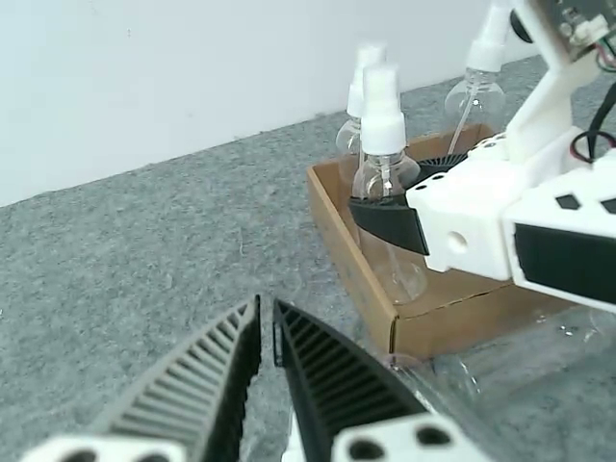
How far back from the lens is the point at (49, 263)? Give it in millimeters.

423 mm

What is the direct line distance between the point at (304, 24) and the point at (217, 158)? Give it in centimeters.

18.4 cm

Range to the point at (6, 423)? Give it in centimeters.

30.6 cm

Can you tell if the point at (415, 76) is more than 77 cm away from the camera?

No

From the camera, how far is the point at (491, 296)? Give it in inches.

10.7 in

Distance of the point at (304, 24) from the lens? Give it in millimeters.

501 mm

